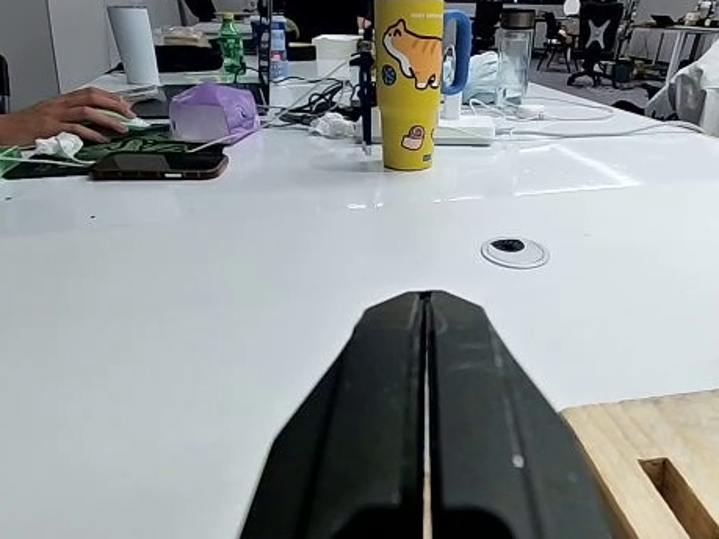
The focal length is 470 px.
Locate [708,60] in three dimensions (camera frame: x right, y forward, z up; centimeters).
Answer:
(94.6, 118.9, 57.0)

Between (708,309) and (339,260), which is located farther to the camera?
(339,260)

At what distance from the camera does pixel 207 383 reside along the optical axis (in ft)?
0.911

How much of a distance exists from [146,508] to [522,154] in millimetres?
635

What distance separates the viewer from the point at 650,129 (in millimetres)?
786

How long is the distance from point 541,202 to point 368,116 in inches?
10.32

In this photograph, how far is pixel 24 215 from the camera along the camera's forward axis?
517mm

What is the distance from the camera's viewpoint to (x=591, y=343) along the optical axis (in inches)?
11.21

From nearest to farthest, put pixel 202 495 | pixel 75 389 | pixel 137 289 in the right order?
pixel 202 495, pixel 75 389, pixel 137 289

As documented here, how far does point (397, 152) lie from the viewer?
618mm

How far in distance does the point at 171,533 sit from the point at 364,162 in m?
0.536

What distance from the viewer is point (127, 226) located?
1.586 ft

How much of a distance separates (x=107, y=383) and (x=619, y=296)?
1.102ft

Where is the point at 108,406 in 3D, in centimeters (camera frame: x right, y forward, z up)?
(-13.0, 26.8, -7.2)

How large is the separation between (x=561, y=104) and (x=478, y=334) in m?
1.092

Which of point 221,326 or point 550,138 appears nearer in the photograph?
point 221,326

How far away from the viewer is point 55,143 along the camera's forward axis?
67.6 centimetres

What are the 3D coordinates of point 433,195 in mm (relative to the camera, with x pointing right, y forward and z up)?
(85, 538, 86)

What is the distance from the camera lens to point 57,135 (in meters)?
0.728

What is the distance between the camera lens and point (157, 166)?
0.623 metres

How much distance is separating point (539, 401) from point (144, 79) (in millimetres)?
1400

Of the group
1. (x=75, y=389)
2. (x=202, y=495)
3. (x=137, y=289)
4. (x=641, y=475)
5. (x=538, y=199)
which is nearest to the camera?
(x=641, y=475)

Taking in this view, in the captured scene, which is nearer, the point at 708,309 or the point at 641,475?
the point at 641,475
